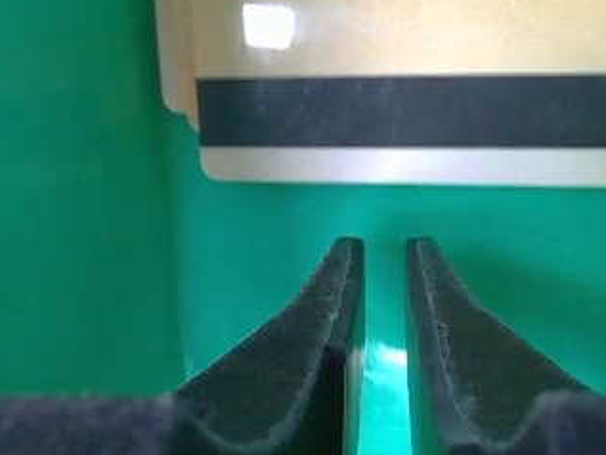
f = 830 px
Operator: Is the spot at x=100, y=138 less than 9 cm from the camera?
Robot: No
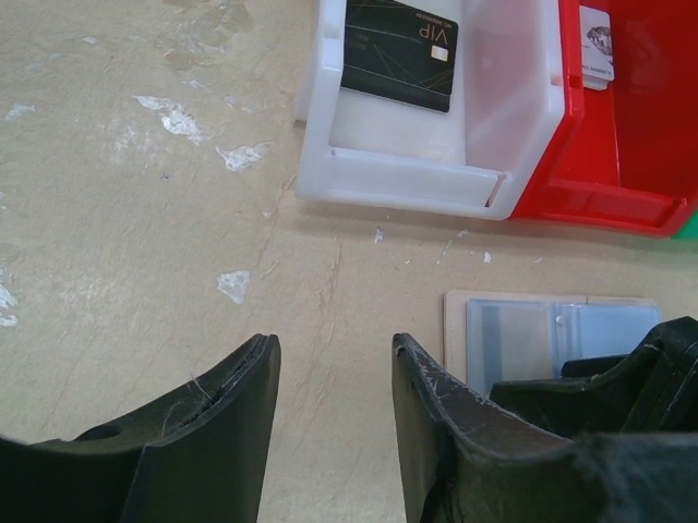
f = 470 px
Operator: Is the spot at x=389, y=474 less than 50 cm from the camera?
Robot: Yes
